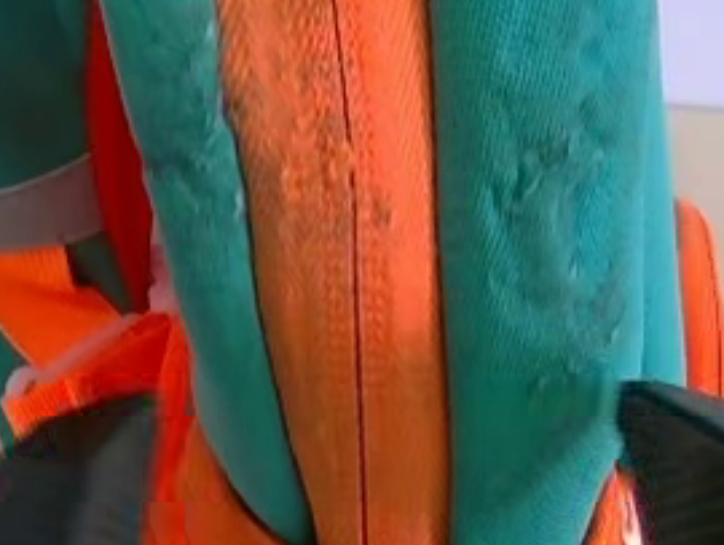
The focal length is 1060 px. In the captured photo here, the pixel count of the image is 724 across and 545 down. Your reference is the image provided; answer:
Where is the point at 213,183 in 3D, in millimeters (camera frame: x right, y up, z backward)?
(-13, 8, -93)

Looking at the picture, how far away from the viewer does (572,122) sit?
9.1cm

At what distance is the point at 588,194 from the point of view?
0.305 feet

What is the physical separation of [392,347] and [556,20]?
0.031 m

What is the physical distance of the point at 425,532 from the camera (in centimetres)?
10.5

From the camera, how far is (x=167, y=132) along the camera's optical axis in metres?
0.092

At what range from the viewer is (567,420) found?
0.325 ft

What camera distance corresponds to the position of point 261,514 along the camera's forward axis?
108 mm

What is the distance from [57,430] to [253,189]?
0.091 feet

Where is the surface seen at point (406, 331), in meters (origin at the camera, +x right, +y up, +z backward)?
(0.004, -0.005, -0.095)

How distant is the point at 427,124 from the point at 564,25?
0.014m

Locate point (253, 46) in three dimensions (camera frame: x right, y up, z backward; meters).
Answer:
(-0.009, 0.019, -0.090)

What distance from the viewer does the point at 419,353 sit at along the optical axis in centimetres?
9.6

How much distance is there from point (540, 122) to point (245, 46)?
2.5 cm

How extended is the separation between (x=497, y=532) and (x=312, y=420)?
2.2 centimetres

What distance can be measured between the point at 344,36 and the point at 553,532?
52 mm

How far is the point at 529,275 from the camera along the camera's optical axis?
0.307ft

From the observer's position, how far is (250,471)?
10.5 cm
